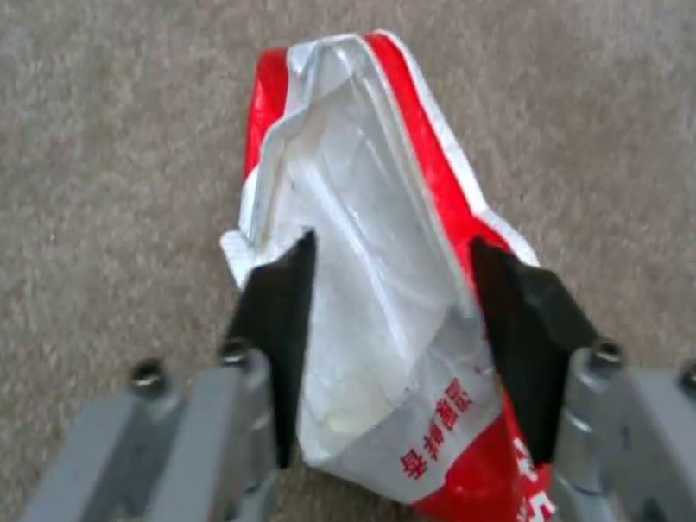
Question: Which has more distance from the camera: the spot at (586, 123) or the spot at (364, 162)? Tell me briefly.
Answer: The spot at (586, 123) sits farther back.

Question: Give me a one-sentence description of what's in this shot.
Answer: A gripper with black fingertips is positioned around an open, crumpled red, white and silver packet on a rough grey-brown surface.

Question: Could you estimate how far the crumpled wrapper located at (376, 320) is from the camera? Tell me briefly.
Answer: Approximately 129 millimeters.

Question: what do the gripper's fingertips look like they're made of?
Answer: Black rubber or plastic

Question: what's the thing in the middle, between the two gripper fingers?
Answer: An open, empty-looking food packet

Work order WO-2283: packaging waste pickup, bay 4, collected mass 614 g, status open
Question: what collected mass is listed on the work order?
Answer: 614 g

